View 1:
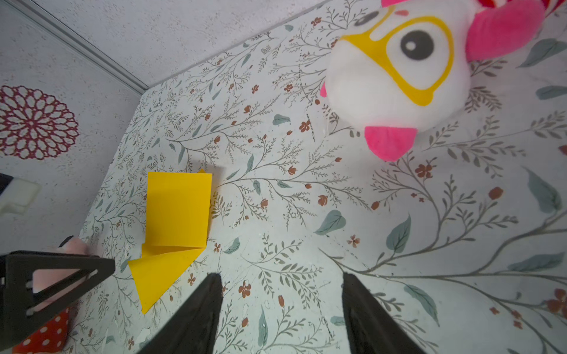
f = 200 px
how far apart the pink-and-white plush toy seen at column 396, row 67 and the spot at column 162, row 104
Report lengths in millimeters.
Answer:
576 mm
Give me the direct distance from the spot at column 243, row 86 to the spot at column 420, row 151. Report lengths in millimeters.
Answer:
305 mm
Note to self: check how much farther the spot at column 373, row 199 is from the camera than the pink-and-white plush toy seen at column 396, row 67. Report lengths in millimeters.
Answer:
50 mm
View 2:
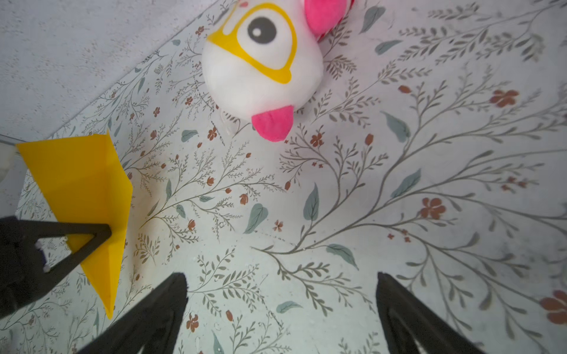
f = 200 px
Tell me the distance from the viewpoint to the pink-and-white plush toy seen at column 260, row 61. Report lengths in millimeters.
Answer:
150 mm
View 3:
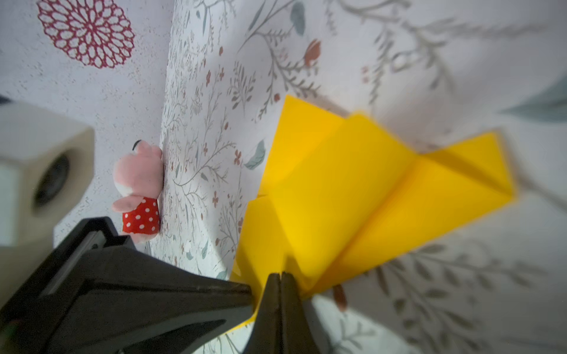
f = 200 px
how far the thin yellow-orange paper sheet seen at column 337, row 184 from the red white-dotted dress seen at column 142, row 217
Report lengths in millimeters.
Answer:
448 mm
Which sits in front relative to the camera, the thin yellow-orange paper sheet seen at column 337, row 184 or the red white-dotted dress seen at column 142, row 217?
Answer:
the thin yellow-orange paper sheet
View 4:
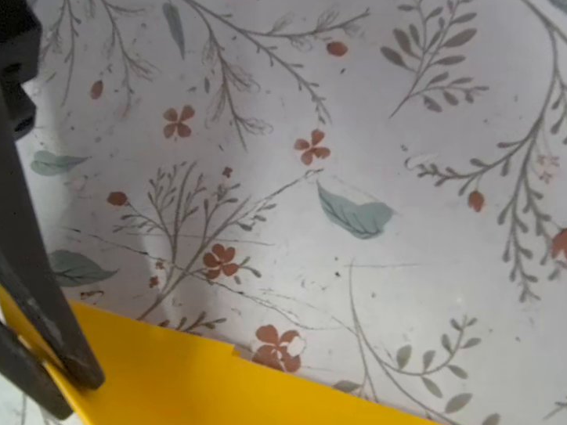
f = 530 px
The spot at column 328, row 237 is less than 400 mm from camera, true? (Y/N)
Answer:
Y
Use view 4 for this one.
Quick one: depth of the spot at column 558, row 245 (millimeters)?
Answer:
157 mm
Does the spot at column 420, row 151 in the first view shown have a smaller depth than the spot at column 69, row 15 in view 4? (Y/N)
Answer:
Y
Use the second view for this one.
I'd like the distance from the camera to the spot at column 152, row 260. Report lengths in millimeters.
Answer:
250 mm
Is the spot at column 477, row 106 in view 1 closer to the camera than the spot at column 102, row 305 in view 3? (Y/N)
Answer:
N
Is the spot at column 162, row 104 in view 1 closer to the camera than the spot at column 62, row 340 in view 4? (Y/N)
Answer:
N
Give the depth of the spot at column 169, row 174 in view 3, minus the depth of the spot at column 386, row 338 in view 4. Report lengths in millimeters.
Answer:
231 mm
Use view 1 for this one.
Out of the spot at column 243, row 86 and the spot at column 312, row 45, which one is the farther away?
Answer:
the spot at column 243, row 86
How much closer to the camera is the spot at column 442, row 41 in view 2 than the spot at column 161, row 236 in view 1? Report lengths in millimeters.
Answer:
116 mm
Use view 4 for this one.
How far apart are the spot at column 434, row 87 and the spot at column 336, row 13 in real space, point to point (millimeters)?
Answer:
49 mm
